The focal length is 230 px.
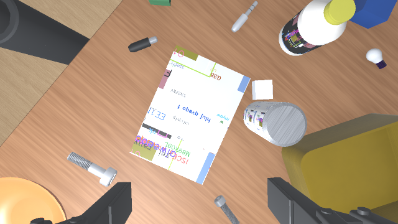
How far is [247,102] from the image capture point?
1.336 feet

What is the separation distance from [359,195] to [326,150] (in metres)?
0.10

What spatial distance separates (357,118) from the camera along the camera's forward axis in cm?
40.5

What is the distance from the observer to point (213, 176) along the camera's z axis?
415mm

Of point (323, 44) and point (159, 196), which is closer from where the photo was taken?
point (323, 44)

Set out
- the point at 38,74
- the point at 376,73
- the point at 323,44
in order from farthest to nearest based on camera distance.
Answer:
the point at 38,74
the point at 376,73
the point at 323,44

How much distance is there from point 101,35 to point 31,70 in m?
0.92

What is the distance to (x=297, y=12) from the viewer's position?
39.8 cm

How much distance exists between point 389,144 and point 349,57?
6.47 inches

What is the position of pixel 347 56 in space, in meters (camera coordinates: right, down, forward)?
(0.254, -0.096, 0.402)

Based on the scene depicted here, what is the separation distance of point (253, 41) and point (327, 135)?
194 mm

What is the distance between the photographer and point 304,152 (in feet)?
1.10

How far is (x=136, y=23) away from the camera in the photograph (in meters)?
0.40

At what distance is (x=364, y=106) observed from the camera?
40.6cm

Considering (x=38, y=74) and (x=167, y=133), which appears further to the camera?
(x=38, y=74)

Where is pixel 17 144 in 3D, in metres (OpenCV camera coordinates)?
(-0.321, 0.058, 0.414)

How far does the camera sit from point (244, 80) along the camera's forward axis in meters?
0.39
